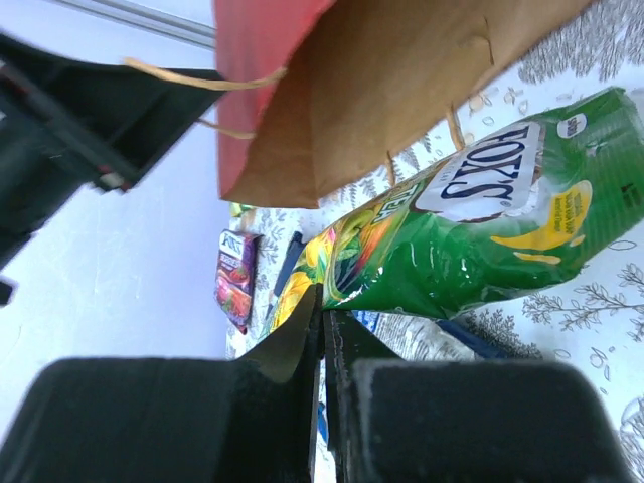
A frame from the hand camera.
(1) Camera distance of the point at (375, 171), in metres?
Solution: Roughly 0.357 m
(2) What's the distance from my viewpoint to the point at (235, 267), in metres?
Solution: Roughly 0.608 m
(3) in the picture how much farther away the point at (96, 72) is than the point at (489, 156)
I need it in metres.
Solution: Roughly 0.078 m
(4) Between the point at (68, 34) and the point at (501, 276), what's closest to the camera?
Solution: The point at (501, 276)
(5) Quick one: depth of the point at (600, 207), in metres?
Solution: Roughly 0.105 m
